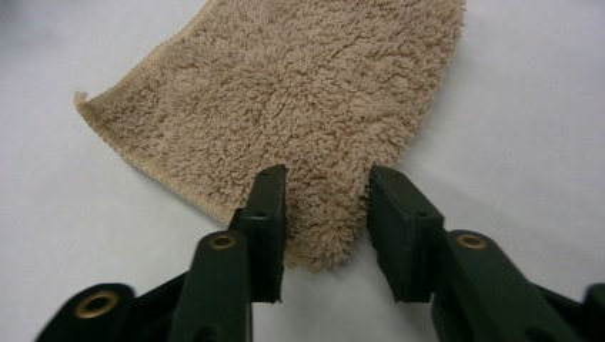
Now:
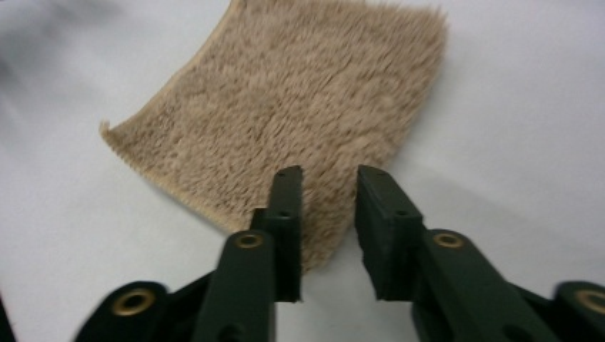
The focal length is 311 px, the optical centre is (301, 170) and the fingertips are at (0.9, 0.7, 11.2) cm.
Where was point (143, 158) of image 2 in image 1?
[125, 138]
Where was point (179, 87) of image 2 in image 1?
[164, 59]
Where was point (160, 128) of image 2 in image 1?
[143, 105]
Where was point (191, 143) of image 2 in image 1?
[179, 122]
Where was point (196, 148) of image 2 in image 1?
[184, 128]
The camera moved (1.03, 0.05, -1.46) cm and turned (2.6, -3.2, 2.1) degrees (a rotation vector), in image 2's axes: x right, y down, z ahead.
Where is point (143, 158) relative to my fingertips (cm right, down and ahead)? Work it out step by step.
In image 1: (125, 138)
Lens distortion: small
Corrected for the turn = (125, 138) rotated by (-2.6, 3.2, -2.1) degrees = (147, 159)
Shift in x = 147 − 143 = 4 px, too small to triangulate
Estimated depth ≈ 15.7 cm
Right of the camera = (x − centre x) × depth / focal length = (143 − 301) × 15.7 / 311 = -8.0 cm
Down from the camera = (y − centre y) × depth / focal length = (158 − 170) × 15.7 / 311 = -0.6 cm
Offset = (right, down, depth) − fingertips = (-8.0, -0.6, 15.7) − (0.9, 0.7, 11.2) = (-8.9, -1.3, 4.5) cm
Would the fingertips close on that exact spot? no
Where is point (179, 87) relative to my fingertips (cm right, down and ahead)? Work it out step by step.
In image 1: (164, 59)
Lens distortion: small
Corrected for the turn = (164, 59) rotated by (-2.6, 3.2, -2.1) degrees = (183, 82)
Shift in y = 82 − 87 = -5 px, too small to triangulate
Estimated depth ≈ 16.8 cm
Right of the camera = (x − centre x) × depth / focal length = (179 − 301) × 16.8 / 311 = -6.6 cm
Down from the camera = (y − centre y) × depth / focal length = (87 − 170) × 16.8 / 311 = -4.5 cm
Offset = (right, down, depth) − fingertips = (-6.6, -4.5, 16.8) − (0.9, 0.7, 11.2) = (-7.5, -5.2, 5.6) cm
Would the fingertips close on that exact spot? no
